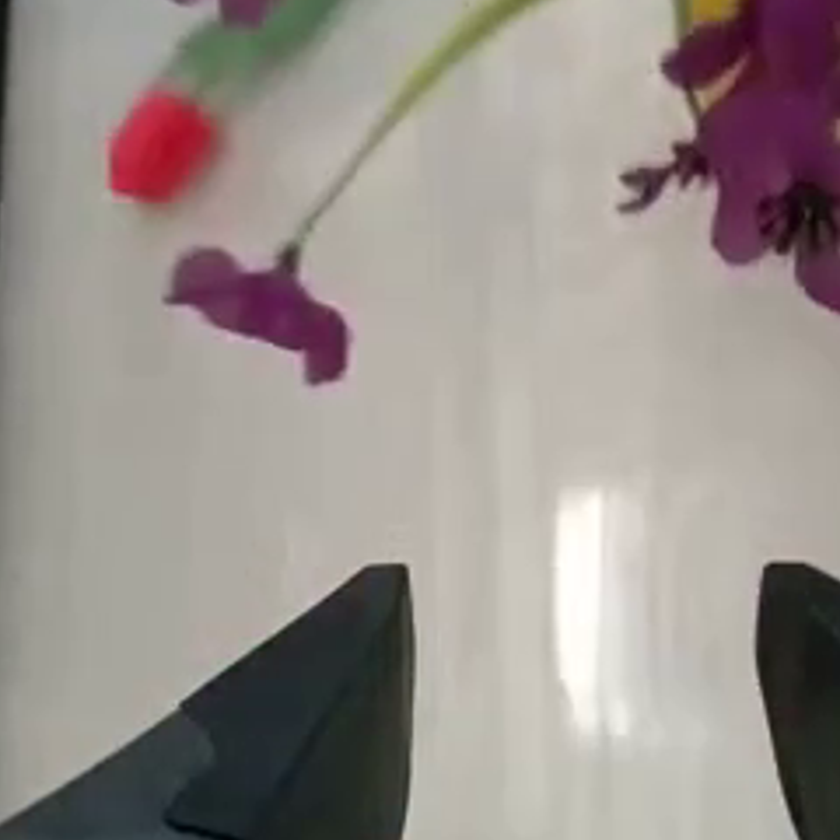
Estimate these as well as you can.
> the red tulip at column 169, row 131, width
The real-world width of the red tulip at column 169, row 131 is close to 1.9 inches.
